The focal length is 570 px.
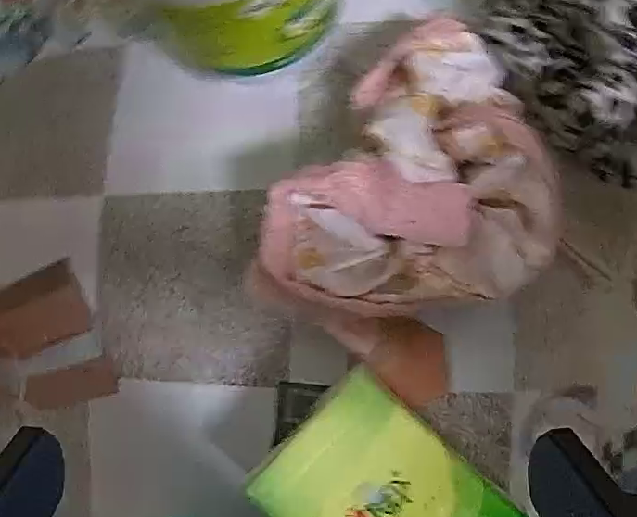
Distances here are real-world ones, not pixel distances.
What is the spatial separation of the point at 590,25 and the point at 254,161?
111 mm

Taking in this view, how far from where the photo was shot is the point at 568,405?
0.155 meters

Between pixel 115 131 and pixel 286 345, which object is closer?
pixel 286 345

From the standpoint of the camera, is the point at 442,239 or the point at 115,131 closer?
the point at 442,239

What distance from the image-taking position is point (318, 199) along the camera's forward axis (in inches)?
5.86

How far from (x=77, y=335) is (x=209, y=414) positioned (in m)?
0.053

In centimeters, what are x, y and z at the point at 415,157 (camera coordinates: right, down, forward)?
(2.6, -2.7, 15.1)

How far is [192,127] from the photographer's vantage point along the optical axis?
186 mm

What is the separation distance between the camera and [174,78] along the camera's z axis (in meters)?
0.191

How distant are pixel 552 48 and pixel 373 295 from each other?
3.54 inches

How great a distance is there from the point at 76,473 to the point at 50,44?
0.166m

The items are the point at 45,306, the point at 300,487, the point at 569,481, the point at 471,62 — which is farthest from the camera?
the point at 45,306

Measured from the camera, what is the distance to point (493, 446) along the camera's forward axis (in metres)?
0.156

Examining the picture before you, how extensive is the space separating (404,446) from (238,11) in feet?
0.388

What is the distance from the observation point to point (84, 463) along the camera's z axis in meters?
0.170

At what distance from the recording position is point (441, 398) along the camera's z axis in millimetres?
160

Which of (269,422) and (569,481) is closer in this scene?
(569,481)

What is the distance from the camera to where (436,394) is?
0.161 meters

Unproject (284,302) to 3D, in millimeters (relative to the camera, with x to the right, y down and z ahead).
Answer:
(-10, 12, 158)

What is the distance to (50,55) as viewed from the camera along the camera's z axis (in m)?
0.202

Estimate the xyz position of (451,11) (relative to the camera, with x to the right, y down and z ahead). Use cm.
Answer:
(4.7, -8.6, 18.2)

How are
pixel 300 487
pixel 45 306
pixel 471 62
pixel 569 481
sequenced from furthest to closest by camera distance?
pixel 45 306
pixel 471 62
pixel 300 487
pixel 569 481

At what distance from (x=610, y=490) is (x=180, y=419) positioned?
0.127 metres
